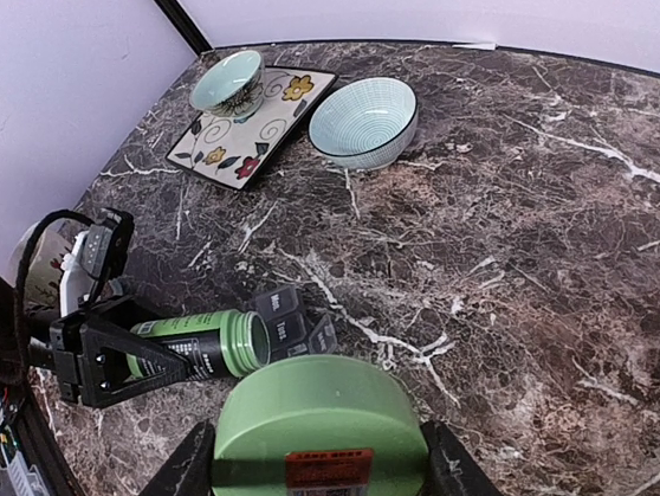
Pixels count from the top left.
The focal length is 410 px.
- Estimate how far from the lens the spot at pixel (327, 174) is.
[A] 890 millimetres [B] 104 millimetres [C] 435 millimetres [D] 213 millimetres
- C
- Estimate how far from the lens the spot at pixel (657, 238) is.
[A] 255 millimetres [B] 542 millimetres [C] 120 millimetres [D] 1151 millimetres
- A
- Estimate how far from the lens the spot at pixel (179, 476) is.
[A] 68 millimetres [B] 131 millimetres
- A
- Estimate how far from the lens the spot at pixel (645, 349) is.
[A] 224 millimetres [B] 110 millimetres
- A
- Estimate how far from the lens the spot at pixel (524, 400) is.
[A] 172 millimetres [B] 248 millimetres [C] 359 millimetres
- B
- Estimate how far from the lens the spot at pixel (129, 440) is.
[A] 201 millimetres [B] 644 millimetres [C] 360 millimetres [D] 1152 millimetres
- C
